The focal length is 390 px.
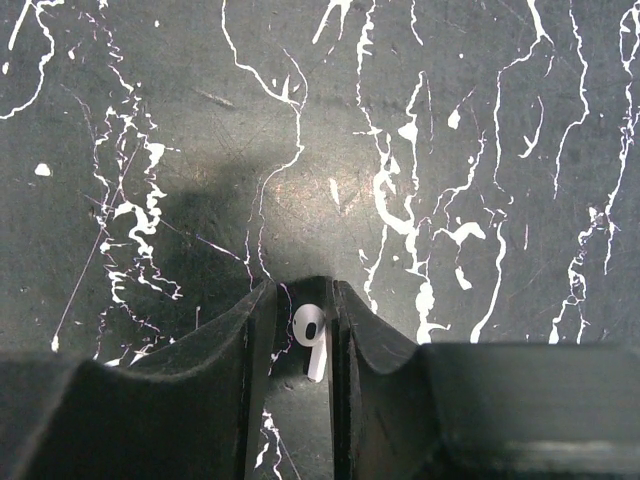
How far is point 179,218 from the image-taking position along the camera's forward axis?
0.472 feet

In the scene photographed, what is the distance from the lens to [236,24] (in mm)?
141

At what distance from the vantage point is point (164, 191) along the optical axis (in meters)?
0.142

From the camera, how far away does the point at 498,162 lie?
0.170m

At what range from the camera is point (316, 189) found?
0.505 ft

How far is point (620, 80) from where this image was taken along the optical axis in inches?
7.09

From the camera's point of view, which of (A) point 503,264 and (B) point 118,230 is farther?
(A) point 503,264

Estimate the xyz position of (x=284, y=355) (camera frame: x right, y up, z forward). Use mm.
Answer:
(-15, -45, 158)

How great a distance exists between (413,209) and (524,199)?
0.178 ft

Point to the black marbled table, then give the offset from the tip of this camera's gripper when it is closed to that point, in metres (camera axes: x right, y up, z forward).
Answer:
(480,130), offset (0.076, 0.065, 0.018)

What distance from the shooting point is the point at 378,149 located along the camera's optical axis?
0.158 m

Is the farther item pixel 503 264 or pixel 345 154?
pixel 503 264

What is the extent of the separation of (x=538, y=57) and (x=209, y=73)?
14.0 centimetres

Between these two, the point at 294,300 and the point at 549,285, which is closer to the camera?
the point at 294,300

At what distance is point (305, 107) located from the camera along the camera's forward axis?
0.491ft

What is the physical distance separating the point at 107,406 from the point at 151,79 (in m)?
0.132

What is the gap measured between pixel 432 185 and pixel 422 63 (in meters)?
0.049

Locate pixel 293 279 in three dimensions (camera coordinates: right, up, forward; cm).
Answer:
(-1.1, -1.4, 15.6)
